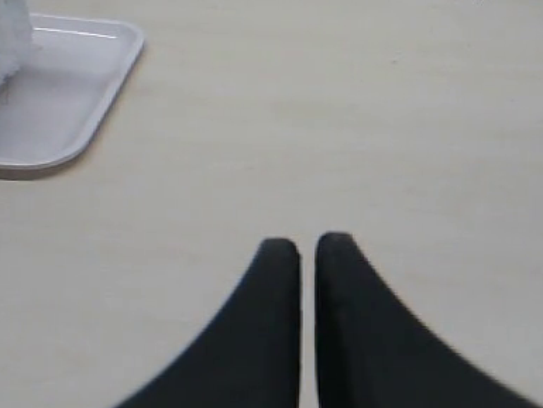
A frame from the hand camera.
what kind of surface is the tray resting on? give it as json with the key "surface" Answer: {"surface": "plain light beige tabletop"}
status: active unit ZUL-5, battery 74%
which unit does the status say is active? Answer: the active unit is ZUL-5.
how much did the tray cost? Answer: can't tell from the photo
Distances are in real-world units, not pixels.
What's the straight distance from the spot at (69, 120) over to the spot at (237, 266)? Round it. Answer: 17 cm.
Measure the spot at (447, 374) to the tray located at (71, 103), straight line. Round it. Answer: 44 cm.
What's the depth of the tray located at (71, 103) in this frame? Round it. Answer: 48 cm.
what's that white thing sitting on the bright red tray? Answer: the tray is actually pale grey, not red, and the white thing on it is too cut off to identify.
